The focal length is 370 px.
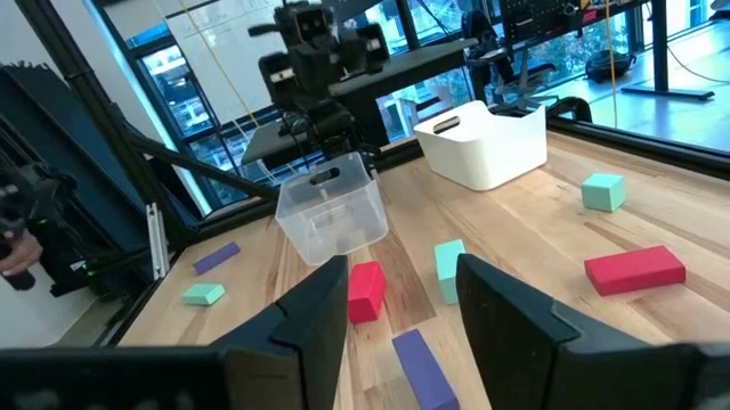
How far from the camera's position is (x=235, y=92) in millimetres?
2751

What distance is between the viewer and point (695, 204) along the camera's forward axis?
355mm

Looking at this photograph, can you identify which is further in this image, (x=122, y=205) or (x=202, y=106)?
(x=202, y=106)

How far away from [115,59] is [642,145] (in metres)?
3.171

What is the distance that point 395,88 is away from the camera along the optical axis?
1088 millimetres

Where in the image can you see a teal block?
[448, 268]

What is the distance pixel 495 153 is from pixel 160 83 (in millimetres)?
3109

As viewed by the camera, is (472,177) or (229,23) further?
(229,23)

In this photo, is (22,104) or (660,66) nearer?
(22,104)

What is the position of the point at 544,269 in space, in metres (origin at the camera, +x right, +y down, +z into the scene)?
(0.162, 0.059, 0.346)

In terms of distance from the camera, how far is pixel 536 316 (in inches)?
2.68

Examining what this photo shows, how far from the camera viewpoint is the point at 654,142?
0.460 meters

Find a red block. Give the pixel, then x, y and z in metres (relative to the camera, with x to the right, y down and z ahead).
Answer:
(365, 289), at (-0.006, 0.082, 0.365)

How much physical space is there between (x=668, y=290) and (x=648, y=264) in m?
0.023

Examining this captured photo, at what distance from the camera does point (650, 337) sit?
0.828ft

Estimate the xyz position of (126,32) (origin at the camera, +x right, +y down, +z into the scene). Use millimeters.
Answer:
(-1786, -1266, 2655)

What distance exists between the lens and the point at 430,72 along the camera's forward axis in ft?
3.654

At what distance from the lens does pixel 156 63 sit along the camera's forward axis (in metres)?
2.795

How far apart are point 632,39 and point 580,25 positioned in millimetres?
1441
